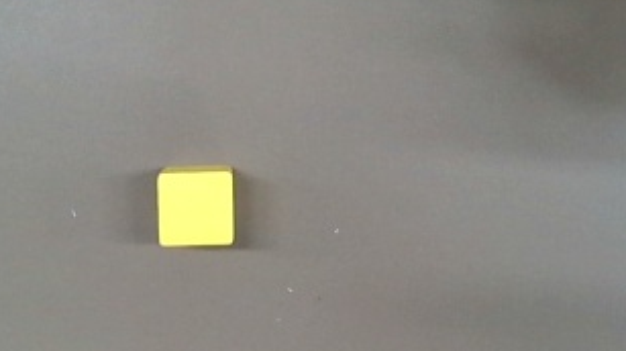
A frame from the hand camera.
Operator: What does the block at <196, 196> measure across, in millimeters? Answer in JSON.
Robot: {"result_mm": 50}
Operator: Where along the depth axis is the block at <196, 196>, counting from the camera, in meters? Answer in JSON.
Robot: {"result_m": 0.525}
